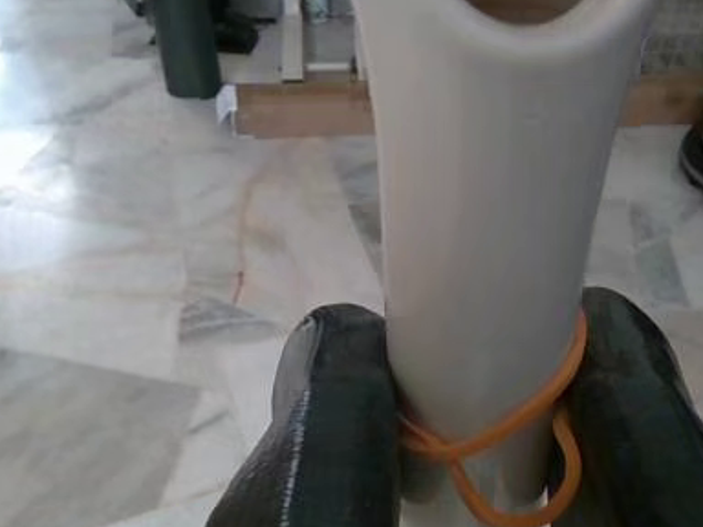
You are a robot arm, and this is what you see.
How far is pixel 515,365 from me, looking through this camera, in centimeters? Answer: 7.1 centimeters
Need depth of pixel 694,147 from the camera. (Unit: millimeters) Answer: 1331 millimeters
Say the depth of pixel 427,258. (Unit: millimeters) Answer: 67 millimeters
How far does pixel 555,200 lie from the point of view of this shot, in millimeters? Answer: 63 millimeters
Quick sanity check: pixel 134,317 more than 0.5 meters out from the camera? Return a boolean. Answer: true
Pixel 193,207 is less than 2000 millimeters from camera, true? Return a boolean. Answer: true
